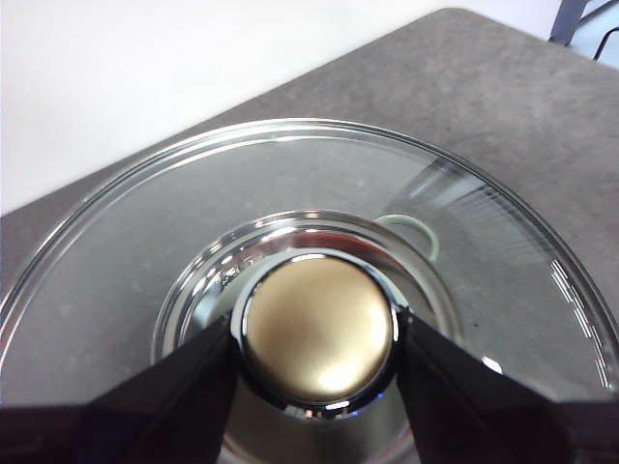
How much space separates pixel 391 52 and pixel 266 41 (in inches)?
10.33

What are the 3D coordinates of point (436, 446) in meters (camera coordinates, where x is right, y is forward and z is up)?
(0.025, 0.093, -0.045)

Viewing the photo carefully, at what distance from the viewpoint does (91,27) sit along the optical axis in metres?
0.547

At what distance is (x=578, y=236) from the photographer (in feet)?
1.832

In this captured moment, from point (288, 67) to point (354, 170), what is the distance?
1.017 feet

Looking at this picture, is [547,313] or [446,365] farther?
[547,313]

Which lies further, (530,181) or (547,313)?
(530,181)

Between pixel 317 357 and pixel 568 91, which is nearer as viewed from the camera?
pixel 317 357

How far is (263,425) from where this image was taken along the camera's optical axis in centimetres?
11.7

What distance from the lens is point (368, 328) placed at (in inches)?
4.27

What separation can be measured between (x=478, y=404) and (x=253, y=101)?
761 millimetres

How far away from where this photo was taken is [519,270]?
1.731 feet

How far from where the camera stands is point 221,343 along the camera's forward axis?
0.346 feet

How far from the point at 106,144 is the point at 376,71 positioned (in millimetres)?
487

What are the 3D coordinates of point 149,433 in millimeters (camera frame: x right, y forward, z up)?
(-27, 72, -33)

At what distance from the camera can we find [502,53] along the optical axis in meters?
0.842

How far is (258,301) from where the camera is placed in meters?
0.112
